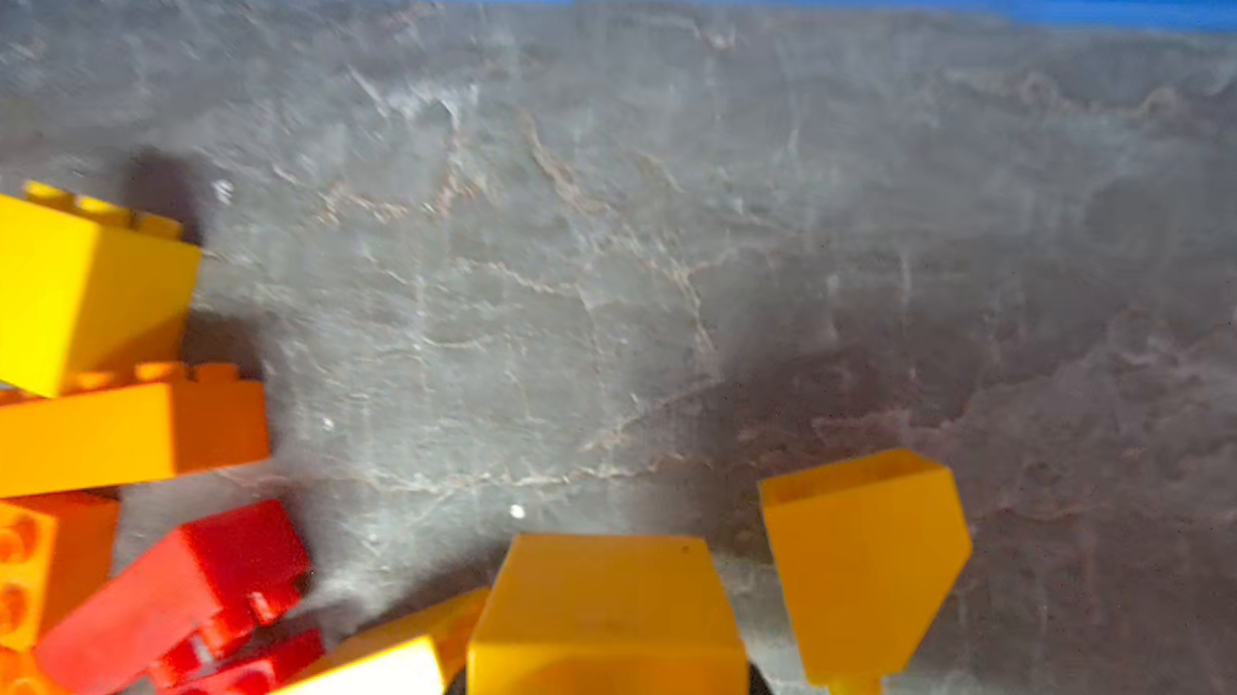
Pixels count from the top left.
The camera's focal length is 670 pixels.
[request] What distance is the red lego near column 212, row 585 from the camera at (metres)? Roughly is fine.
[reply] 0.14 metres.
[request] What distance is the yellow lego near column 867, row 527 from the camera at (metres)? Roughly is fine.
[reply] 0.11 metres.
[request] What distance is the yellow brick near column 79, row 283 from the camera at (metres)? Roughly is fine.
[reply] 0.15 metres.
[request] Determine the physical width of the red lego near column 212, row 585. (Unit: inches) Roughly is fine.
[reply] 1 inch.
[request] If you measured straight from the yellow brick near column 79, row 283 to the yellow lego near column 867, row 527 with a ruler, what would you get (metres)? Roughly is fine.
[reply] 0.17 metres.
